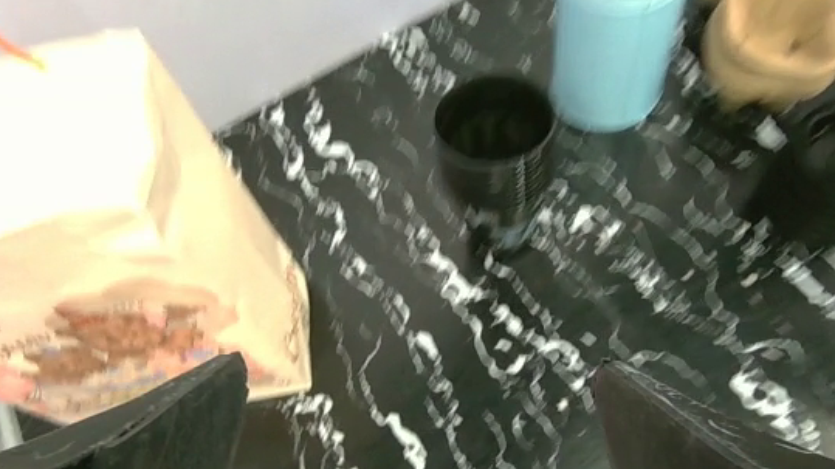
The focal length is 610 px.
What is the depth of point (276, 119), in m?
0.646
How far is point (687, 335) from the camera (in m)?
0.485
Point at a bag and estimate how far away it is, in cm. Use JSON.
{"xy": [107, 257], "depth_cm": 31.0}
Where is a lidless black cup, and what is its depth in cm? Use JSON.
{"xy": [496, 121], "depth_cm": 48.1}
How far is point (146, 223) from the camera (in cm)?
29.5
